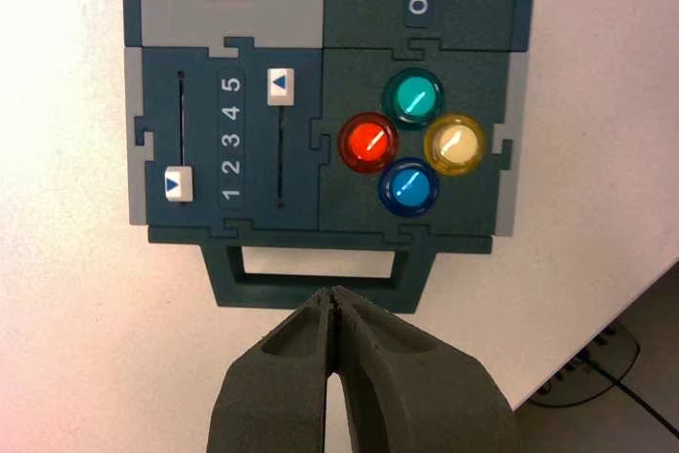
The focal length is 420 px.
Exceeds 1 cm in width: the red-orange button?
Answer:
Yes
